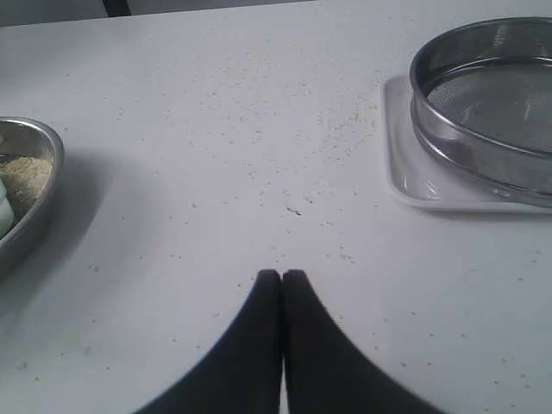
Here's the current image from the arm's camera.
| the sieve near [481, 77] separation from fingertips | 37.8cm |
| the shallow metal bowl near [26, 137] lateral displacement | Left by 23.0cm |
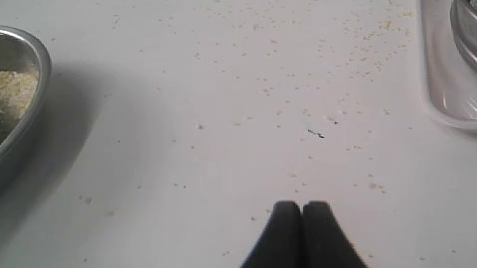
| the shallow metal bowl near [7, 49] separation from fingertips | 36.6cm |
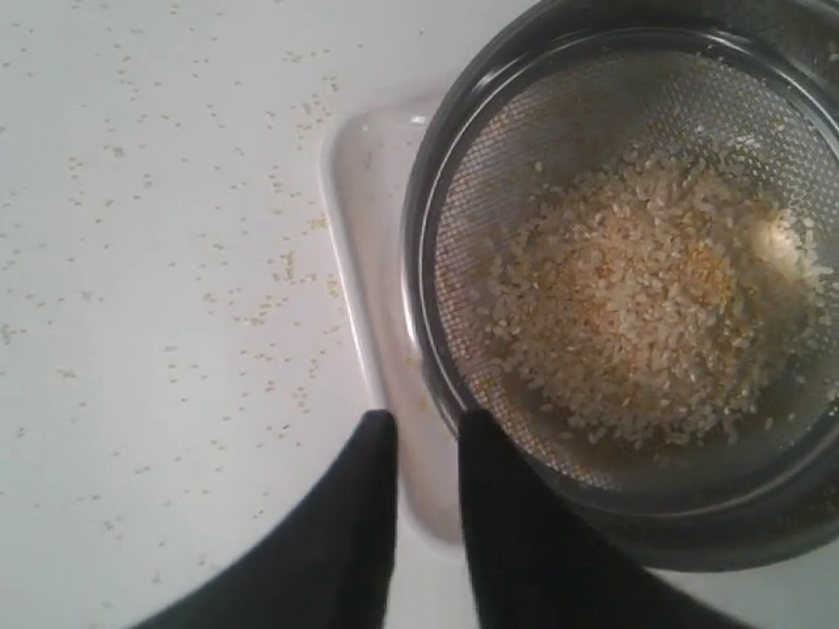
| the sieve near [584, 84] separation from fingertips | 20.3cm |
